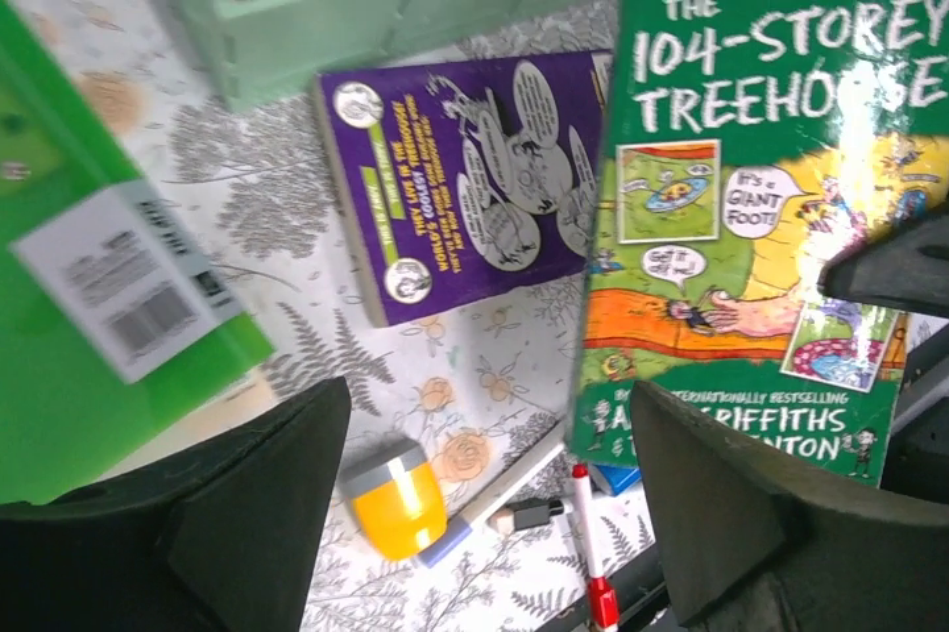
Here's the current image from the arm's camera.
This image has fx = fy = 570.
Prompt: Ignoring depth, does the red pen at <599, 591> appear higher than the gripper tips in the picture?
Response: no

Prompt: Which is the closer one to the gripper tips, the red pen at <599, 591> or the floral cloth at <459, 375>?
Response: the floral cloth

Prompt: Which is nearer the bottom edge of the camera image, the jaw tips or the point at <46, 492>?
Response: the point at <46, 492>

